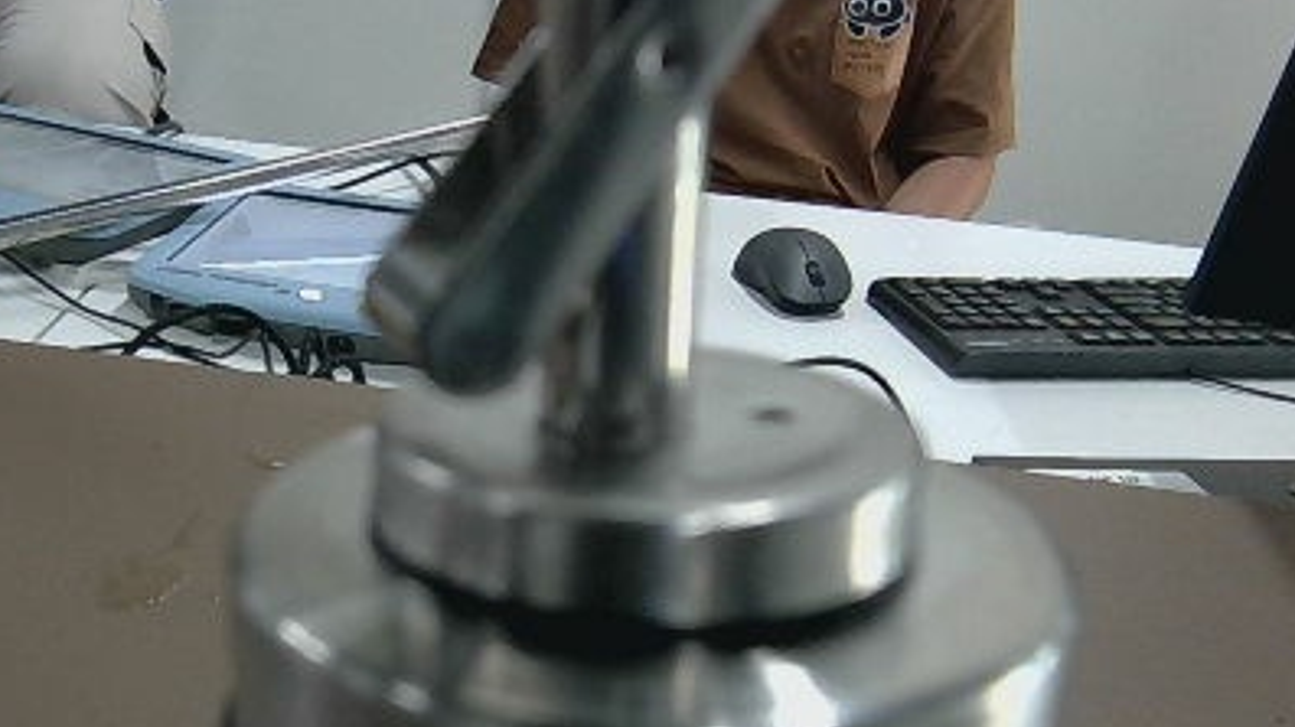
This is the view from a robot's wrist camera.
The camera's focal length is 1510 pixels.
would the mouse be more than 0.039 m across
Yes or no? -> yes
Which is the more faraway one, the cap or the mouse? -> the mouse
